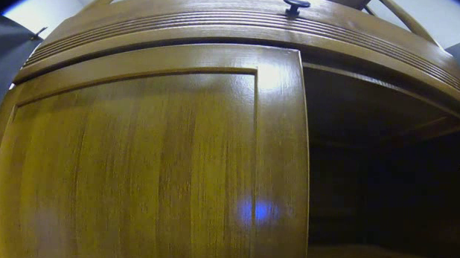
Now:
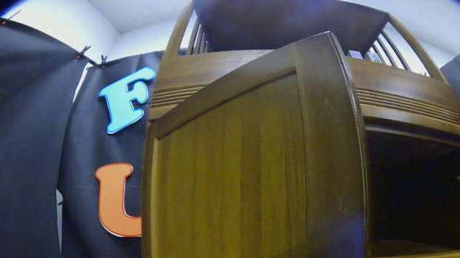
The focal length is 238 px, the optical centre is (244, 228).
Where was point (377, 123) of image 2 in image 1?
[358, 68]
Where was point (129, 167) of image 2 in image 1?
hidden
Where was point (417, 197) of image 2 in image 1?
[402, 193]
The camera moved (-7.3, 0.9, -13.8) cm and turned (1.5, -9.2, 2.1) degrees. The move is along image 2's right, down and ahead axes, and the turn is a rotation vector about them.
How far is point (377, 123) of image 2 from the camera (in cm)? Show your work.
In image 1: (358, 68)
Lens distortion: too large to triangulate
Depth ≈ 26.7 cm
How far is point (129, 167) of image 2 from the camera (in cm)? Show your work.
In image 1: hidden, so can't triangulate
Depth ≈ 72.9 cm
